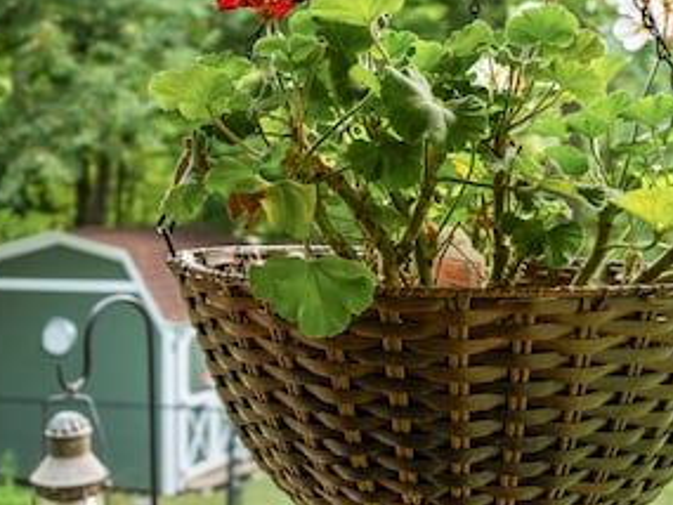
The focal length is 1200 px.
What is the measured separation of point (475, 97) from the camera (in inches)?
23.0

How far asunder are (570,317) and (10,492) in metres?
5.83

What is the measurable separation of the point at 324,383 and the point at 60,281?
5.87m

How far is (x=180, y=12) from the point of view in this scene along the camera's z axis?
581 centimetres

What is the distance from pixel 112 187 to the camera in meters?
9.29

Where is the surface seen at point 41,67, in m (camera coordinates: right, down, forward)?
(-1.52, -0.95, 6.02)

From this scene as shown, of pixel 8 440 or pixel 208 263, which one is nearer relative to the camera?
pixel 208 263

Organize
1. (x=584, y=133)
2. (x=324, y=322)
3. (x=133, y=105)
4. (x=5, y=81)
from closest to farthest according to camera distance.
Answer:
(x=324, y=322) < (x=584, y=133) < (x=133, y=105) < (x=5, y=81)

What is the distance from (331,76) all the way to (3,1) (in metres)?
5.64

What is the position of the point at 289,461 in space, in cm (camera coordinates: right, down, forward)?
(-2, 11, 63)

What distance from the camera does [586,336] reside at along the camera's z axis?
0.53 m

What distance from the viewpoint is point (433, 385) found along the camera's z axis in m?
0.54

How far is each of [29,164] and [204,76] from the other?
209 inches

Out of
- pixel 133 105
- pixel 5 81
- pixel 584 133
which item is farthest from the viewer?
pixel 5 81

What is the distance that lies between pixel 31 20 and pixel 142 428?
213 cm

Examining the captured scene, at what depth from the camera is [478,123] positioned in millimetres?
562

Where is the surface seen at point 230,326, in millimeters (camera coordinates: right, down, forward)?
(-53, 37, 596)

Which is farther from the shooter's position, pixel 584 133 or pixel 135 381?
pixel 135 381

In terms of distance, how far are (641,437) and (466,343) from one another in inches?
4.7

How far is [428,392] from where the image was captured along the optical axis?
54cm

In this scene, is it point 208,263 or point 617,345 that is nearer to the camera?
point 617,345

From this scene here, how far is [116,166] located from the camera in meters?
7.79

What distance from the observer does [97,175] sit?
26.3 ft
